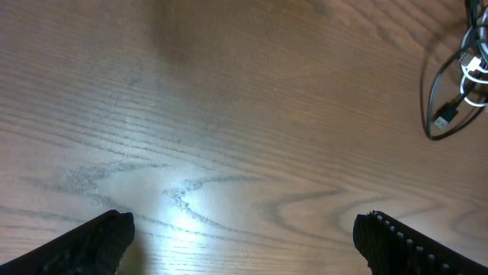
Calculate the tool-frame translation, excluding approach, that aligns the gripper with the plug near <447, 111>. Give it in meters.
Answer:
right: 0.264, down: 0.038
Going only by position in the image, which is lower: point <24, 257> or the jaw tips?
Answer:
Point <24, 257>
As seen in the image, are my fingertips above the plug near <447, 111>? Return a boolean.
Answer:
False
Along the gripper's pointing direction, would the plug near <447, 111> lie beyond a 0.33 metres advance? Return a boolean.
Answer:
False
